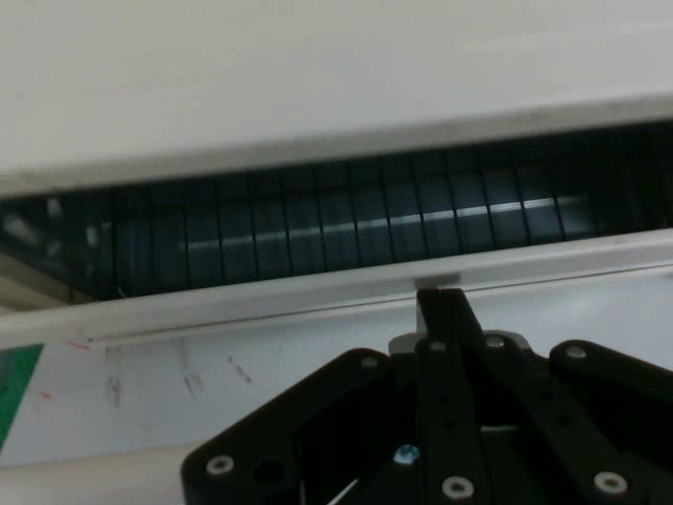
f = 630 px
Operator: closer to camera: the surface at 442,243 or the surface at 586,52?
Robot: The surface at 586,52 is the nearer one.
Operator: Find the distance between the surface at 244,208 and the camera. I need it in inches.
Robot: I'd say 19.1 in.
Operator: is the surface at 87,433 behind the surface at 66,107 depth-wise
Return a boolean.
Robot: true
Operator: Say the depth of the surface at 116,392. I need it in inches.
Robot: Maybe 18.2 in.
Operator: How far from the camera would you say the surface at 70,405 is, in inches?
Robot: I'd say 18.3 in.
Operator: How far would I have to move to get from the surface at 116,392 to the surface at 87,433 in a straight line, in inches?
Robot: About 1.3 in apart.
